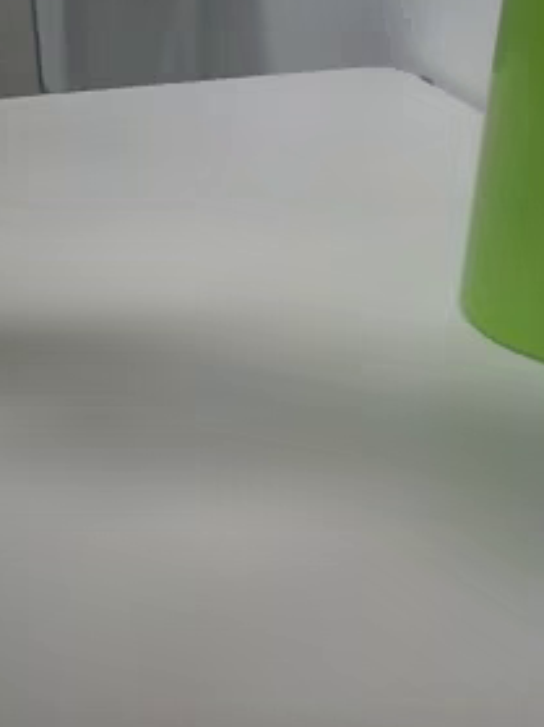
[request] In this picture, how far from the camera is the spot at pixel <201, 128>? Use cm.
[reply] Roughly 87.3 cm.
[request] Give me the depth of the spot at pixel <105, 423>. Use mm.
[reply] Roughly 460 mm.
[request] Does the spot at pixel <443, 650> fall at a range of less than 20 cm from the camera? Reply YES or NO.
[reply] NO.
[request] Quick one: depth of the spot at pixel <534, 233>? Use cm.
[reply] Roughly 52.9 cm.
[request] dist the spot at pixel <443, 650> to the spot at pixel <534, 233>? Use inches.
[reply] Roughly 9.9 in.
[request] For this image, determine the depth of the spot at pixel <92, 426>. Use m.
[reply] Roughly 0.457 m.
